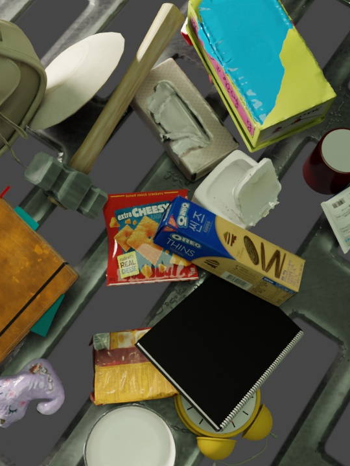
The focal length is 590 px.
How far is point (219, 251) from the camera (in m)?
0.792
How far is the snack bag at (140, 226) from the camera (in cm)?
85.5
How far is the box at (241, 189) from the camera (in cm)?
83.5
